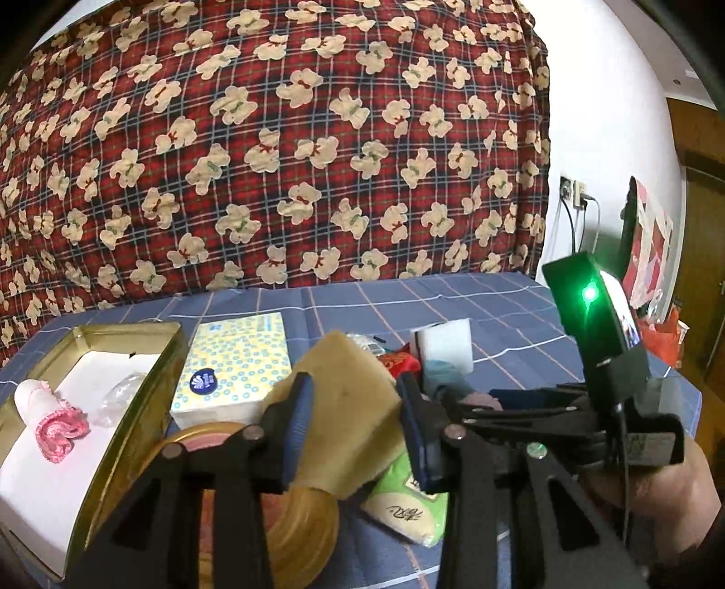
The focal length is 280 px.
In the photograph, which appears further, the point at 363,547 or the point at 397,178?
the point at 397,178

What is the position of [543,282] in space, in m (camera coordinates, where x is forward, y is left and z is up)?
(0.706, -0.578, 0.084)

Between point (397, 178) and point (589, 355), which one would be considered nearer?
point (589, 355)

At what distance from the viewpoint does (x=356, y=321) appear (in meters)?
0.386

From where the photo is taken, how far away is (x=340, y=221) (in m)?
0.486

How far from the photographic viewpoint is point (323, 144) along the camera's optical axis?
1.326 ft

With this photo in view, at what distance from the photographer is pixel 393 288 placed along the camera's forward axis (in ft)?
1.670

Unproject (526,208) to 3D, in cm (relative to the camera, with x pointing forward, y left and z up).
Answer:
(55.6, -42.6, 25.2)

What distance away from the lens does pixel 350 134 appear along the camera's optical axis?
40.9 centimetres

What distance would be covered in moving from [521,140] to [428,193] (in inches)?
12.71

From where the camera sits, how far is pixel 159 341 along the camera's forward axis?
259 mm

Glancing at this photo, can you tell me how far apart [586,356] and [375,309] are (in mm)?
340

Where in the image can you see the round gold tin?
(299,521)

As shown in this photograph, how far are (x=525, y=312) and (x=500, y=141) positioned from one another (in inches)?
16.01

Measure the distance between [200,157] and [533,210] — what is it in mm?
718

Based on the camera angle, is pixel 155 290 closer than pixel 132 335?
No

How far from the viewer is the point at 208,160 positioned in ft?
1.151

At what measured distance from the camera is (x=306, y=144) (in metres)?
0.396

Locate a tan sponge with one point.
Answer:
(349,399)
